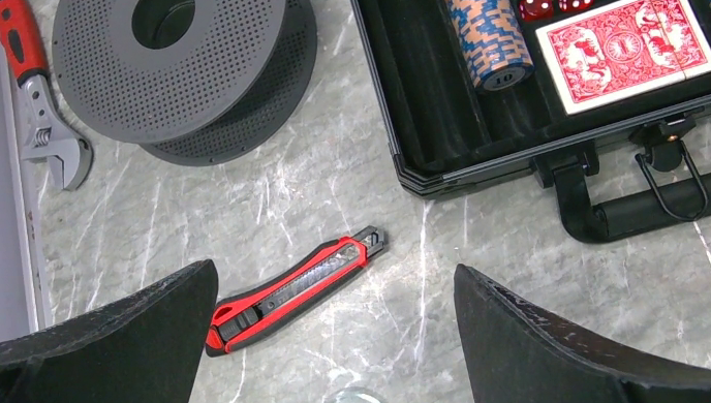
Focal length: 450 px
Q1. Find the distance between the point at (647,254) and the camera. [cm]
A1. about 28.8 cm

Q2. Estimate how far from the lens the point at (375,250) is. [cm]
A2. about 31.8 cm

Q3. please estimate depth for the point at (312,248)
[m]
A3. about 0.342 m

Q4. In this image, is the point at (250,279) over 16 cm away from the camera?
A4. yes

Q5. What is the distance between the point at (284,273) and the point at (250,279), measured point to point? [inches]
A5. about 1.5 in

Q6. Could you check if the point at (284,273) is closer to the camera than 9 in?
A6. no

